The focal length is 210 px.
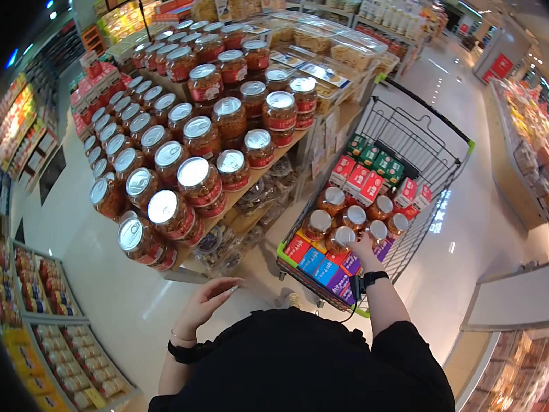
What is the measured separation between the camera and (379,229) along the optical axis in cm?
78.1

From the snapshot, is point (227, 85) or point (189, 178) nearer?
point (189, 178)

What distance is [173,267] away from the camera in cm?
57.9

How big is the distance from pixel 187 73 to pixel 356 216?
2.698ft

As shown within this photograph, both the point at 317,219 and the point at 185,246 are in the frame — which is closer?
the point at 185,246

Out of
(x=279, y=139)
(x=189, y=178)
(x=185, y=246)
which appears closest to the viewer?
(x=189, y=178)

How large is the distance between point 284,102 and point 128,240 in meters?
0.58

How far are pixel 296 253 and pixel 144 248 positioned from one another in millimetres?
552

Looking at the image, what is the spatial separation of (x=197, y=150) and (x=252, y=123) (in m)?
0.24

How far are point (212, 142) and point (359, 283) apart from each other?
1.844ft

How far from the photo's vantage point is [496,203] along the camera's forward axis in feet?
5.49

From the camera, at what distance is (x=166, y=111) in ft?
2.00

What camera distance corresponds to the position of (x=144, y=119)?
56.9cm

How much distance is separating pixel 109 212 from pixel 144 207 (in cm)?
15.0

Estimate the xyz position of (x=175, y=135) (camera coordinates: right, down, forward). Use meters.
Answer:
(-0.303, -0.212, 0.567)

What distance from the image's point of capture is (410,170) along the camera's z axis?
847 millimetres

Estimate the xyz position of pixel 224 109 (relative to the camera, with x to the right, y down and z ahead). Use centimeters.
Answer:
(-15.3, -28.4, 56.9)

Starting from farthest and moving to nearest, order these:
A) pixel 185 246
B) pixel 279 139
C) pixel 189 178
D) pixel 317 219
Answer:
pixel 317 219 > pixel 279 139 > pixel 185 246 > pixel 189 178

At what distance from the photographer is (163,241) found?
500 mm

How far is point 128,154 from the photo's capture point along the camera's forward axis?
49.6 centimetres

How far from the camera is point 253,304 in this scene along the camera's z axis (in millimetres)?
1268

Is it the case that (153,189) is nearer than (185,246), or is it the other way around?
(153,189)

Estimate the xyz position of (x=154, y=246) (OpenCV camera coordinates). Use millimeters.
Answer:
(-304, 98, 459)
